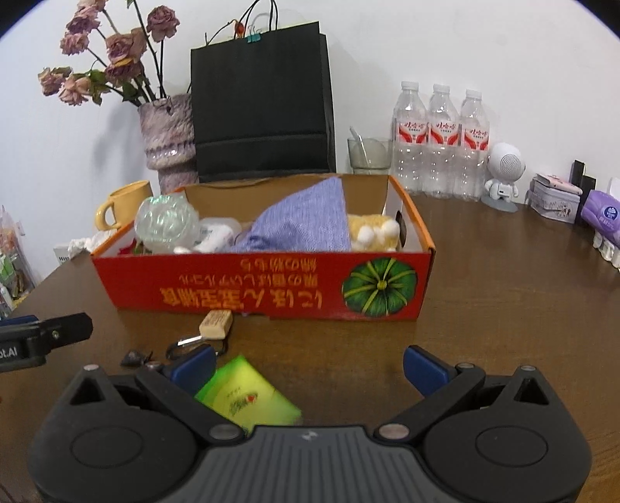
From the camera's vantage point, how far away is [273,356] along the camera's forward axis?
0.726 feet

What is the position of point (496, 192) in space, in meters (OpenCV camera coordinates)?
(0.376, -0.173, 0.474)

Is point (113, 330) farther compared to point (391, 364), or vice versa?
point (113, 330)

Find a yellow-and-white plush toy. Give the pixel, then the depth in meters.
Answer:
(374, 232), 0.263 meters

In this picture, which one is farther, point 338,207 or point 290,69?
point 290,69

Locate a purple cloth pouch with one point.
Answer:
(306,224)

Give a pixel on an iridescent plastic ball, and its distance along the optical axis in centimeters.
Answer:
(167,224), 26.0 centimeters

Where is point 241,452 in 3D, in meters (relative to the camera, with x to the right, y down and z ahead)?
(-0.014, 0.034, 0.048)

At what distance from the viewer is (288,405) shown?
0.162m

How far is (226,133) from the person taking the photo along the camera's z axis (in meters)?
0.464

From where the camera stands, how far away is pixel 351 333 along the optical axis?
23.7 cm

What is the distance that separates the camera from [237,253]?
21.6cm

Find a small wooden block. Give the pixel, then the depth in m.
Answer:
(216, 324), 0.229 m

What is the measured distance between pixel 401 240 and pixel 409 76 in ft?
1.269

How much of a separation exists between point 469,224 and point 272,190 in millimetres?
318

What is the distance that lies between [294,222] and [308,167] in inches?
9.76

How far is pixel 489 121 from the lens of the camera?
1.336 ft

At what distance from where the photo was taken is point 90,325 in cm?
15.8

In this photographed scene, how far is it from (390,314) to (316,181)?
0.244m

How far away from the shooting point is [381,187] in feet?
1.300

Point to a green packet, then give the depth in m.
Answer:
(248, 395), 0.167 m
